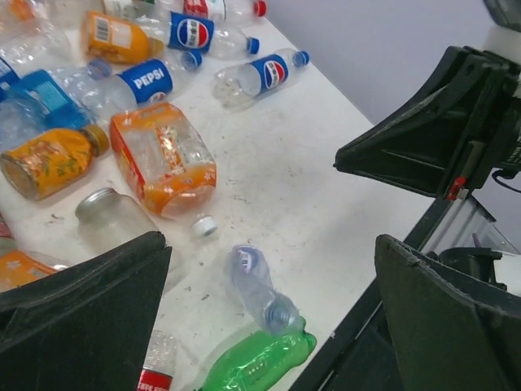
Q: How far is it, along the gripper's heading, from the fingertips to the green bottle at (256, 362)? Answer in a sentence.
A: In the gripper's forward direction, the gap from the tips to the green bottle at (256, 362) measures 22mm.
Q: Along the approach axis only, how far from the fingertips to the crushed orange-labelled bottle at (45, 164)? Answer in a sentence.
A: The forward distance from the fingertips along the gripper's axis to the crushed orange-labelled bottle at (45, 164) is 199mm.
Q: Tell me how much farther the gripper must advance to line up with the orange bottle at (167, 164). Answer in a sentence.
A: The fingertips would draw even with the orange bottle at (167, 164) after a forward move of 237mm.
